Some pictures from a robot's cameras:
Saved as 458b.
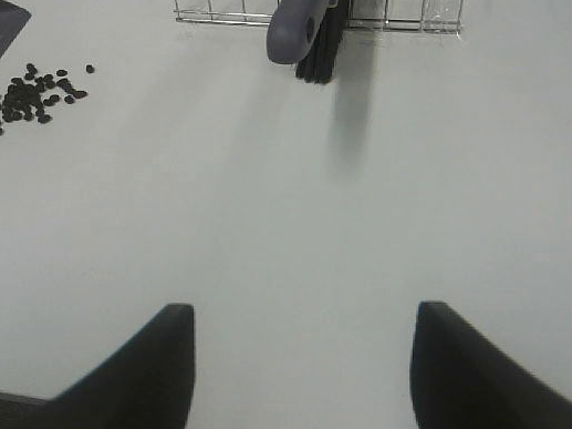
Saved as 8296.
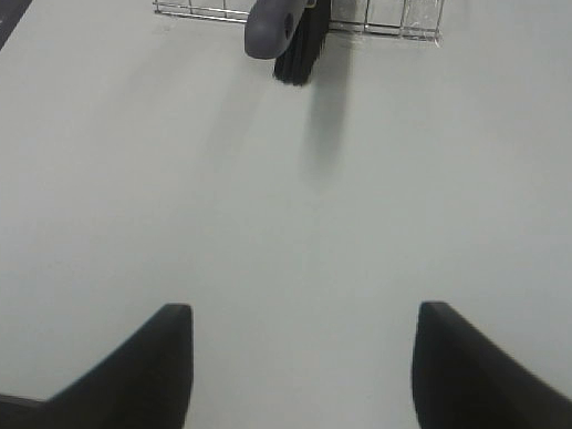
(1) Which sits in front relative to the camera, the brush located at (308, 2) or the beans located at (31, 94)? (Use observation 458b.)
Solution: It looks like the brush is nearer.
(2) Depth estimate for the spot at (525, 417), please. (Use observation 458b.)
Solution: I'd say 3.0 inches.
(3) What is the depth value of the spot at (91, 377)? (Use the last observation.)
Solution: I'd estimate 3.4 inches.
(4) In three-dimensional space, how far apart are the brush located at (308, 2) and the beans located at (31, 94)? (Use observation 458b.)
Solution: Looks like 12.0 inches.
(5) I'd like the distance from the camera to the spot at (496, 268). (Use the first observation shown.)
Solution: That's 15.2 inches.
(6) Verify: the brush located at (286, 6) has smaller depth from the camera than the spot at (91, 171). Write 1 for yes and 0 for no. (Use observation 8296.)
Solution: 1
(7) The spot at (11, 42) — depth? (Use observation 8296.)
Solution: The spot at (11, 42) sits about 21.7 inches away.
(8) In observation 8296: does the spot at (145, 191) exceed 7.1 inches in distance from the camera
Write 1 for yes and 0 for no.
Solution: 1
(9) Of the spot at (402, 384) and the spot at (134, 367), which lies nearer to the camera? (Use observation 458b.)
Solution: The spot at (134, 367) sits closer.
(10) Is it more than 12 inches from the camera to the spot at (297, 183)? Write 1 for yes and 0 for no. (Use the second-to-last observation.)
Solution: 1
